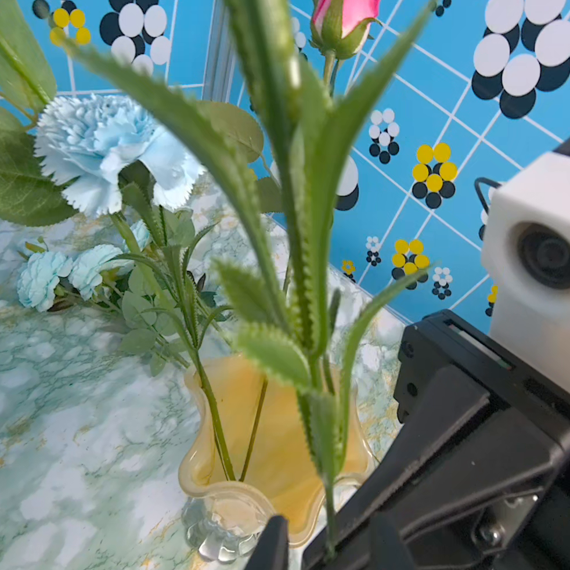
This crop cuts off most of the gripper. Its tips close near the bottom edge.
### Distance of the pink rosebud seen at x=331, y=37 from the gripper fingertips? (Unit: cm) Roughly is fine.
around 30 centimeters

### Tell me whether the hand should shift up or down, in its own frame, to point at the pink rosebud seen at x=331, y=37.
up

